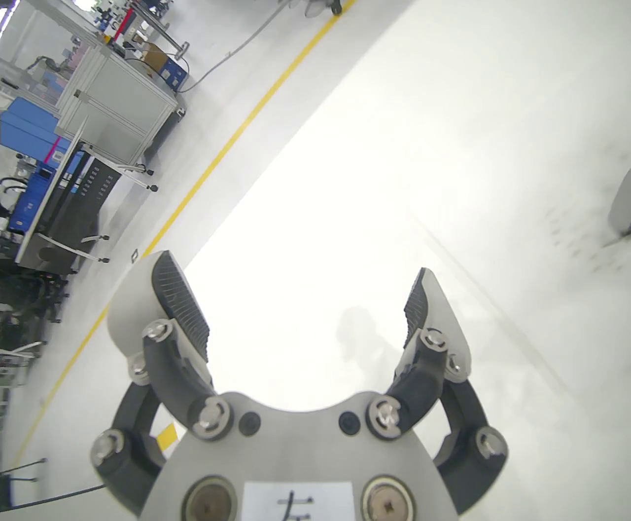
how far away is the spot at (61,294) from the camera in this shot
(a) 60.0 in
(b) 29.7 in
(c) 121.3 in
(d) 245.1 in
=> (c)
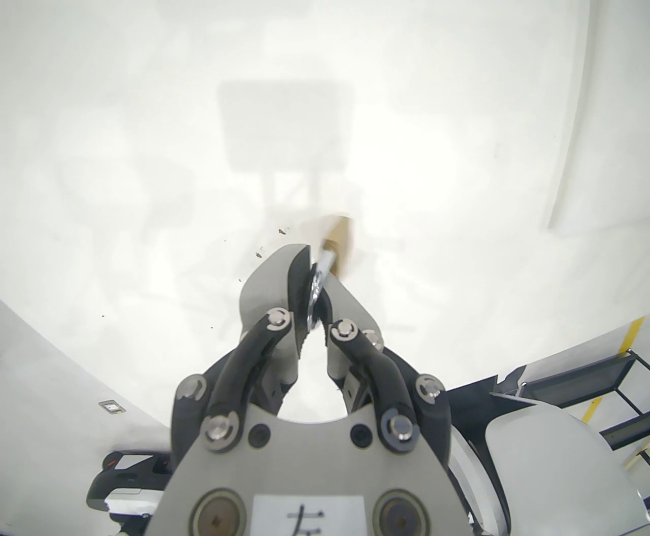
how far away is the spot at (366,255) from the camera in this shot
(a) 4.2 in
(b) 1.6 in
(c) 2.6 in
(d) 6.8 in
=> (d)
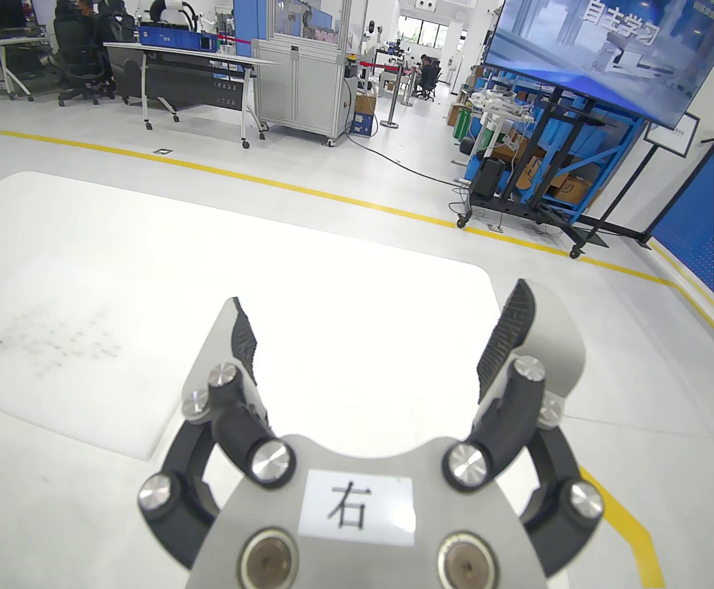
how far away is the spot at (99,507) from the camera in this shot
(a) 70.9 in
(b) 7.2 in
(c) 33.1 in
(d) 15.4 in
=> (b)
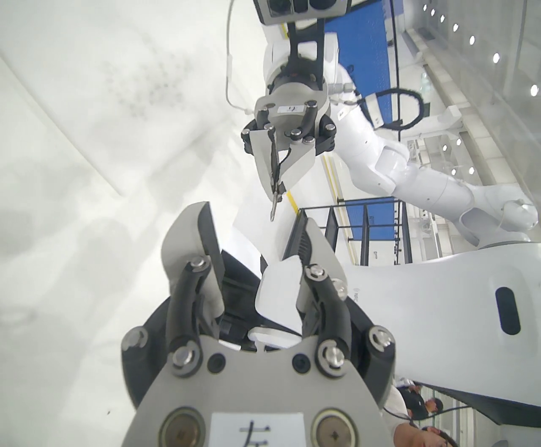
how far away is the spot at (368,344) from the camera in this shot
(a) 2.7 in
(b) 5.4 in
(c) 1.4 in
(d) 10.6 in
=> (a)
